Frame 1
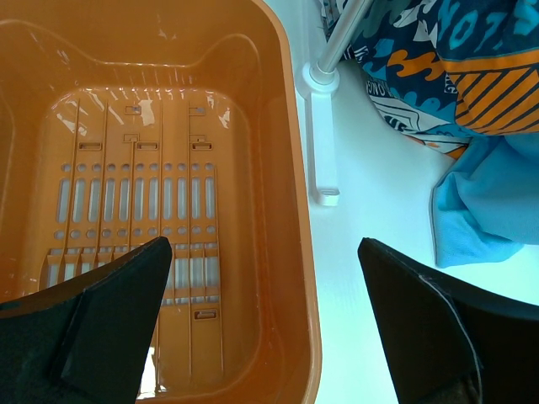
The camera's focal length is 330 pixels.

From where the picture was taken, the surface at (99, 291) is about 8.8 centimeters away.
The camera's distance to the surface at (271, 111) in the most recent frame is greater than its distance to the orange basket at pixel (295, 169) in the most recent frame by 6.6 centimeters.
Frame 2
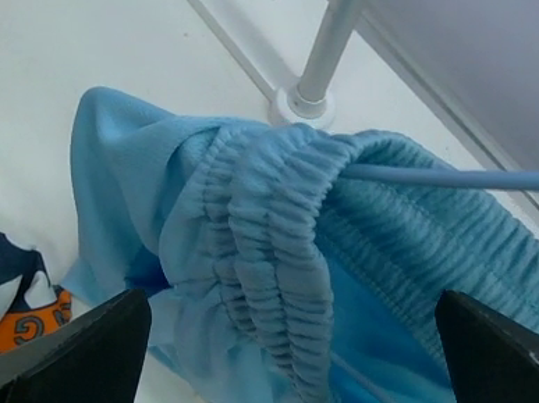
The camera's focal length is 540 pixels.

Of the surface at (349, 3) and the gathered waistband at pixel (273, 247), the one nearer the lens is the gathered waistband at pixel (273, 247).
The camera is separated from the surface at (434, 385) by 16.6 centimeters.
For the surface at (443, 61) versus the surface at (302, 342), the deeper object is the surface at (443, 61).
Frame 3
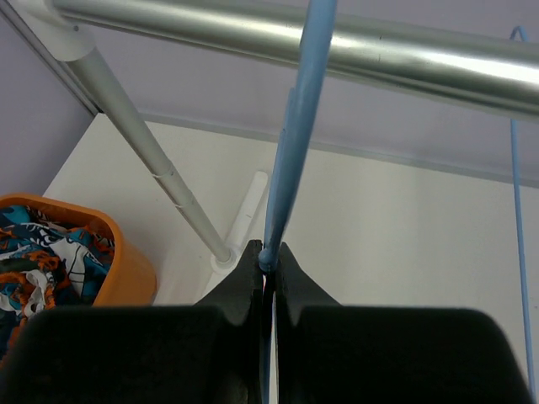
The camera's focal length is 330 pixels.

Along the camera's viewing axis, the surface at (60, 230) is 46.6 centimeters out.
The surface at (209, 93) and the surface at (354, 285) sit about 45.5 centimeters from each other.
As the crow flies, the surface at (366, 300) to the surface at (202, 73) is 49.3 centimeters.
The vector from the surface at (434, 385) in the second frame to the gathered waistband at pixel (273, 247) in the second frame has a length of 7.6 centimeters.
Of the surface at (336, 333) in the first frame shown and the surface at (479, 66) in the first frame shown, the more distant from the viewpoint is the surface at (336, 333) in the first frame shown.
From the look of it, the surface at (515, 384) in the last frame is 2.9 centimeters from the camera.
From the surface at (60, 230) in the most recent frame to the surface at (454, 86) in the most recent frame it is 51.9 centimeters.
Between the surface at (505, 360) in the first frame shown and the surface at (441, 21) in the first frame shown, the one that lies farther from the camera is the surface at (441, 21) in the first frame shown.
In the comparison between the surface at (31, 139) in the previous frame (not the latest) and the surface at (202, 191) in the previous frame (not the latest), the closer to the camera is the surface at (202, 191) in the previous frame (not the latest).
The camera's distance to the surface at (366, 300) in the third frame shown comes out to 52.7 centimeters.
